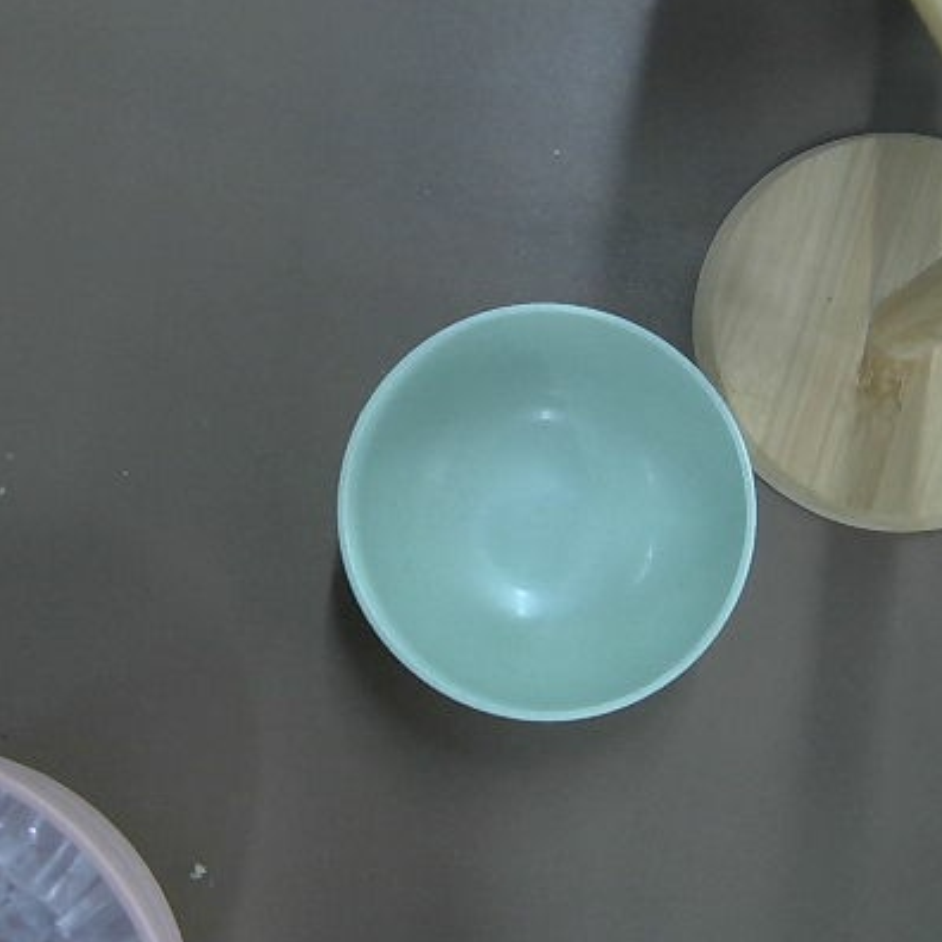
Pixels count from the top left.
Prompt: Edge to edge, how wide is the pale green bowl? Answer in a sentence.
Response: That'd be about 0.134 m.

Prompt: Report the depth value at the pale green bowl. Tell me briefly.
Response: 0.402 m, roughly.

